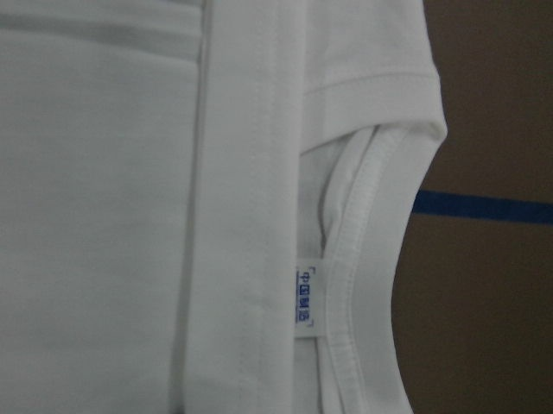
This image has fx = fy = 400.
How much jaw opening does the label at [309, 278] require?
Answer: 0.4 inches.
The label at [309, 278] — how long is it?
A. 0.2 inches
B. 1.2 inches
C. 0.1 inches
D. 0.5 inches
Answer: B.
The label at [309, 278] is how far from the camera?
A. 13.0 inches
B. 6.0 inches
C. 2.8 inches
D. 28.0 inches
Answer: B.
